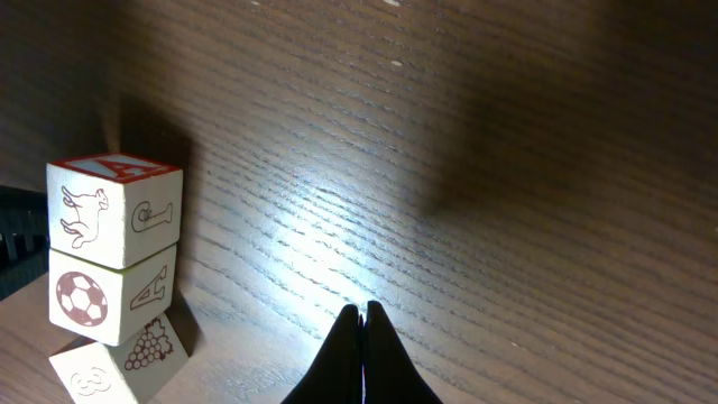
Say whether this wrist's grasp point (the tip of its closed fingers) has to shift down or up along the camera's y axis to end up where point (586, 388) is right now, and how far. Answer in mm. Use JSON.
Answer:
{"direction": "down", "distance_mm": 31}

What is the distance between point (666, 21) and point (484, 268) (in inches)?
3.35

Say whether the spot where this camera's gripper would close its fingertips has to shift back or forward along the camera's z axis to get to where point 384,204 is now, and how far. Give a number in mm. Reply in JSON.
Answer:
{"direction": "forward", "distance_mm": 30}

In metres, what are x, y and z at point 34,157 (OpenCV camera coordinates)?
(-0.135, -0.018, 0.151)

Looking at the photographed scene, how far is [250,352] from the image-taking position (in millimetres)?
153

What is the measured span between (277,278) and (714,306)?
0.470 ft

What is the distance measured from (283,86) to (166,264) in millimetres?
82

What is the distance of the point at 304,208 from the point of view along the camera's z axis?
0.131 metres

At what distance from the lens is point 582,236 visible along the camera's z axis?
0.373ft

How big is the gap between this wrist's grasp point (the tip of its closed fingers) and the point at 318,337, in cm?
5.4

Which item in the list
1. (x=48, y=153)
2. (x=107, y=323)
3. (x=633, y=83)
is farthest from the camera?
(x=48, y=153)

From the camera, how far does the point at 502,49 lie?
0.346 feet

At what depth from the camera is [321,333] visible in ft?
0.469

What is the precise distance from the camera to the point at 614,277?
0.377 feet

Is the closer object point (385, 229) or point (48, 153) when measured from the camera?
point (385, 229)

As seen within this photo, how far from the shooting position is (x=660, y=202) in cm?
10.7

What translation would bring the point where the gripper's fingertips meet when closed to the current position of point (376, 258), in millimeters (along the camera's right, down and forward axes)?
(8, -14, 35)

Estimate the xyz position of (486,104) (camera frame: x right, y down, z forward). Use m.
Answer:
(0.040, -0.029, 0.110)

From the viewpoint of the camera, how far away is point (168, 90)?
0.428 feet

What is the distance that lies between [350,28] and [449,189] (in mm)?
59

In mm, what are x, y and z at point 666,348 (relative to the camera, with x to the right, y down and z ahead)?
(101, 48, 117)

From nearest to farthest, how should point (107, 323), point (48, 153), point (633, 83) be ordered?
point (633, 83)
point (107, 323)
point (48, 153)

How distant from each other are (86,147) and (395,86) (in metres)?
0.124

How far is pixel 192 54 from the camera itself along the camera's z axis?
0.125 m

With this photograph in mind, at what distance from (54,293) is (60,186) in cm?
3.9

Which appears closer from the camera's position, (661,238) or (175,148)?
(661,238)
